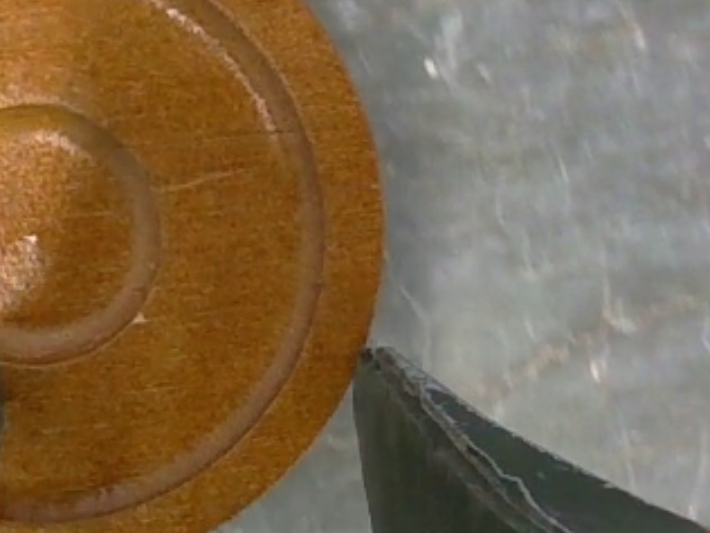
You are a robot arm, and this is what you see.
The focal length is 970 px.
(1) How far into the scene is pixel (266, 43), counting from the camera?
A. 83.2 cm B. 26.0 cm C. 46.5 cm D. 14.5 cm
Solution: D
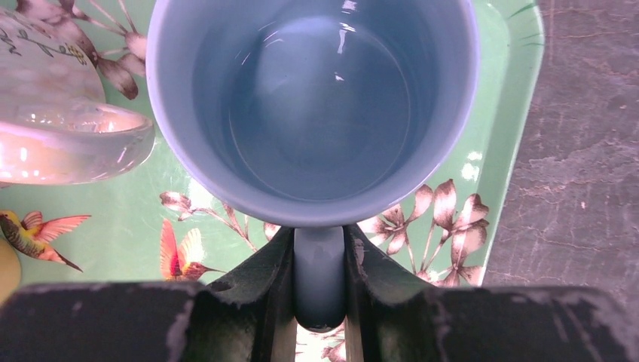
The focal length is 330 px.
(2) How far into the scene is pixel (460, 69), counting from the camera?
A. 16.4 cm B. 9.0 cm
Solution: B
